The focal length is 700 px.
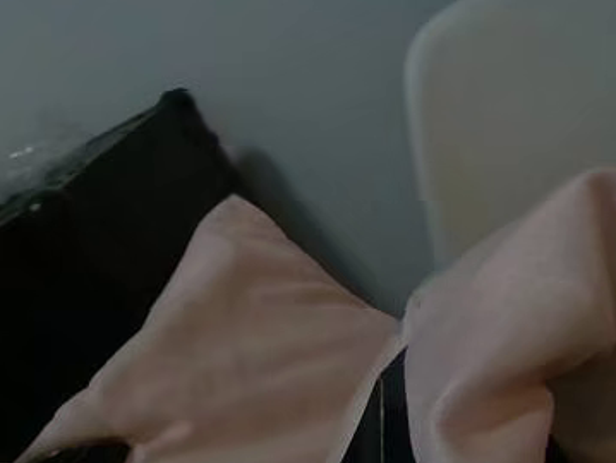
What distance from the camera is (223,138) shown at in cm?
91.6

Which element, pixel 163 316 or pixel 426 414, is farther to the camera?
pixel 163 316

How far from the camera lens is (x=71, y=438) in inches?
9.47

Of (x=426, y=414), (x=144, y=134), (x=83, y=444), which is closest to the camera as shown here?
(x=426, y=414)

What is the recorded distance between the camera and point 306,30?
2.804 feet

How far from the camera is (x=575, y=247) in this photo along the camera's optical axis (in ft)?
0.239

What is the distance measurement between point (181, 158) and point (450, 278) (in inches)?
30.80

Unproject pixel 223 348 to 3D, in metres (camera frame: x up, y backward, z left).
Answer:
(-0.047, -0.284, 0.033)

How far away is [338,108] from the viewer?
0.872 m

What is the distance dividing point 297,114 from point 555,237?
82.5 centimetres

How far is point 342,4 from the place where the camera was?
83.7 centimetres

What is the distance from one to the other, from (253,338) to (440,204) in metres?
0.404

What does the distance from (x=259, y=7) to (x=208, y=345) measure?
65.6cm

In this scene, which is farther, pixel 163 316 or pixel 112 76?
pixel 112 76

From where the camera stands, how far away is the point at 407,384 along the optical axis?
0.261 feet

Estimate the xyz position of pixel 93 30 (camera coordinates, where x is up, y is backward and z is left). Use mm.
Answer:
(247, -907, 261)

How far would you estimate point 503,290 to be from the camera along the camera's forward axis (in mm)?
75

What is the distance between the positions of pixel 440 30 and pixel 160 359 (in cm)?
50.7

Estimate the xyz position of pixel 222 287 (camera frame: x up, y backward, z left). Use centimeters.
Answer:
(-2.4, -31.1, 3.7)

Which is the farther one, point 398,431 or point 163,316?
point 163,316

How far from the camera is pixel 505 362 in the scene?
0.070 metres

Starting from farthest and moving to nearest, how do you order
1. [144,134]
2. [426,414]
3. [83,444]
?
[144,134] → [83,444] → [426,414]

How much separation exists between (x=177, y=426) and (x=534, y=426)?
0.201m
